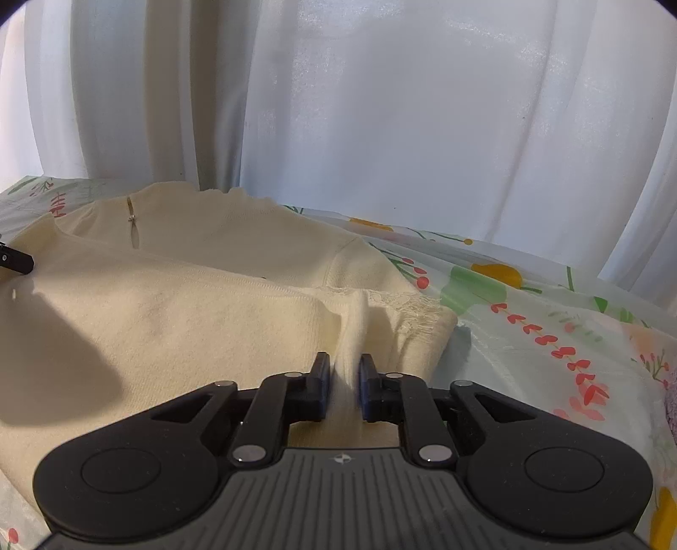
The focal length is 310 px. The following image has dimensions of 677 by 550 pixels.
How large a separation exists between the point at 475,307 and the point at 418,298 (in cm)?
5.6

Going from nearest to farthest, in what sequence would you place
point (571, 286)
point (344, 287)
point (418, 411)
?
1. point (418, 411)
2. point (344, 287)
3. point (571, 286)

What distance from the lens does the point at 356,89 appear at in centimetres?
29.4

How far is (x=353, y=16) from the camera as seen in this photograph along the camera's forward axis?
23.8 centimetres

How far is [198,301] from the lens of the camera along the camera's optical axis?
17.5 centimetres

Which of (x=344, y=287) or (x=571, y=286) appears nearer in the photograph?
(x=344, y=287)

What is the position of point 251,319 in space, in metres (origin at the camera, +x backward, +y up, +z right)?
(-0.169, -0.019, -0.049)

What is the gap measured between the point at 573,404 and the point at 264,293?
0.226 m

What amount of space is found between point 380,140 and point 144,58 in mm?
331

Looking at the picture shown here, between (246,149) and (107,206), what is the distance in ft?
0.630

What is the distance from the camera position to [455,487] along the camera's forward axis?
4.5cm

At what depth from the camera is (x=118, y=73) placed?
28.7 centimetres

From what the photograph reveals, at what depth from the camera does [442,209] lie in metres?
0.367

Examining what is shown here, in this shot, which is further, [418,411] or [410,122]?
[410,122]

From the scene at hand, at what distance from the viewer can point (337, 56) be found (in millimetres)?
272

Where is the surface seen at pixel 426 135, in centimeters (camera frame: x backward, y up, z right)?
(-31.2, 16.6, 9.5)

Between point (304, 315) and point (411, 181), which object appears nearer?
point (304, 315)

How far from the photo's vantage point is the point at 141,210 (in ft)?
0.994

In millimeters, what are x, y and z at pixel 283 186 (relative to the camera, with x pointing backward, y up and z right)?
(-390, 128, -73)

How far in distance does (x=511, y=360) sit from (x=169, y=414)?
8.53 inches

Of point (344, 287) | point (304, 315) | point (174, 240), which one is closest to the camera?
point (304, 315)

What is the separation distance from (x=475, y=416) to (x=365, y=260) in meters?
0.204

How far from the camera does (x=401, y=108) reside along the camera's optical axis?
0.299 metres
